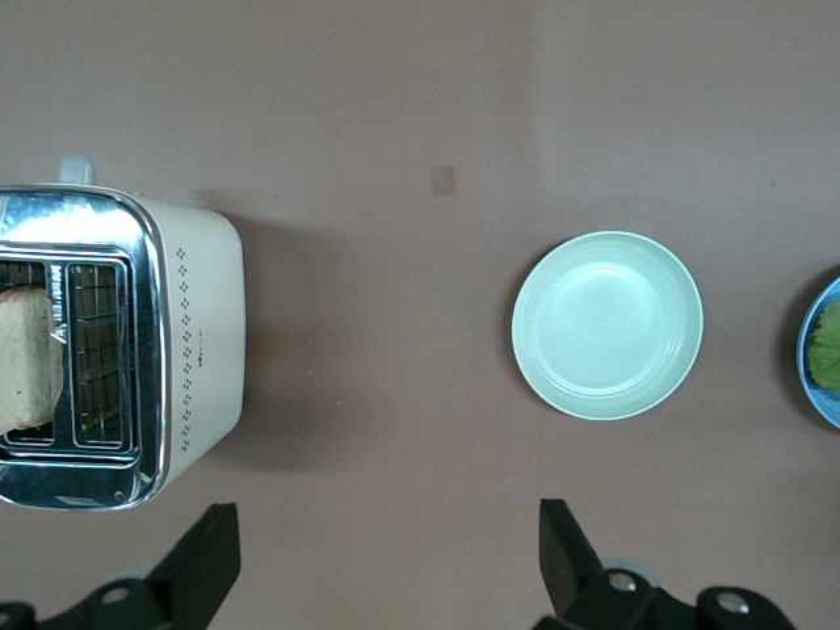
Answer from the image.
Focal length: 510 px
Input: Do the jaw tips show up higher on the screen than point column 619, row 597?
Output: yes
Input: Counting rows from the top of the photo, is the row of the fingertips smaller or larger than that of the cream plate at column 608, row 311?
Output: larger
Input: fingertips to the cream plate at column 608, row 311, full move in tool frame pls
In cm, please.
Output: right: 20.5 cm, up: 3.9 cm, forward: 38.0 cm
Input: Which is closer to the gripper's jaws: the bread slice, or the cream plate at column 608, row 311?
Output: the bread slice
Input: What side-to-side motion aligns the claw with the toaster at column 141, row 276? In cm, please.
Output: left: 19.5 cm
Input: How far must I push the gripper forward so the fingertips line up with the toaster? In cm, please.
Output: 20.8 cm
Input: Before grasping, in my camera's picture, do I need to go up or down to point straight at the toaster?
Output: up
